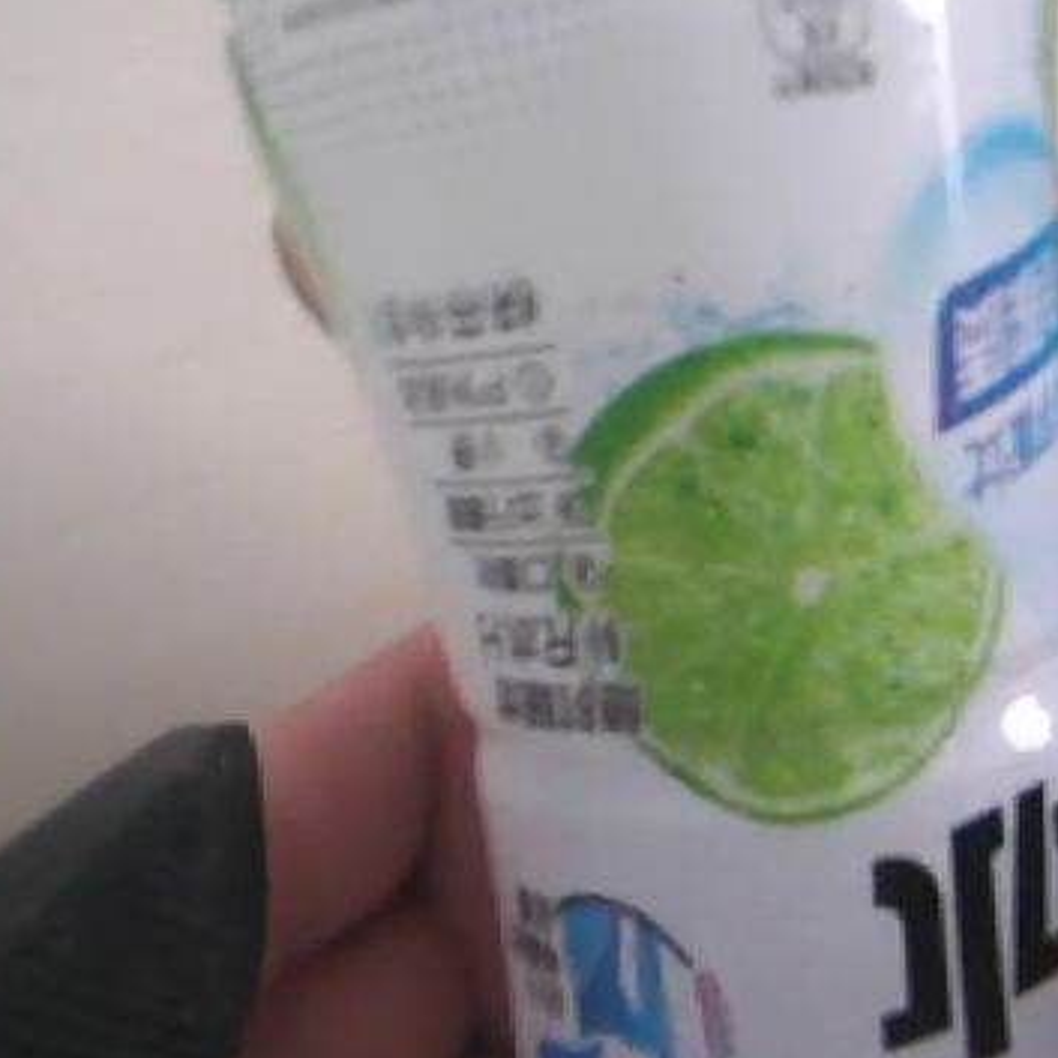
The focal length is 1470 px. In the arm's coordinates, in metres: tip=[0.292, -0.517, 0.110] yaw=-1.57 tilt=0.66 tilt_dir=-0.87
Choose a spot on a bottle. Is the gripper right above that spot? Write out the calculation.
Bottle: pixel (651, 100)
Spot straight below the gripper: (743, 837)
Error right in the image: about -0.023 m
Error up in the image: about 0.050 m
Image right, in the arm's axes = (cos(yaw), sin(yaw)) = (cos(-1.57), sin(-1.57)) = (0.001, -1.000)
Image up, in the arm's axes = (-sin(yaw), cos(yaw)) = (1.000, 0.001)
Move = error right * image right + error up * image up = -0.023 * (0.001, -1.000) + 0.050 * (1.000, 0.001) = (0.050, 0.023) m
Target = tip + move = (0.292, -0.517) + (0.050, 0.023) = (0.342, -0.494) m
Length of the move = sqrt(0.050^2 + 0.023^2) = 0.055 m
Lined up (within 0.02 m)? 0.055 >= 0.02, so no
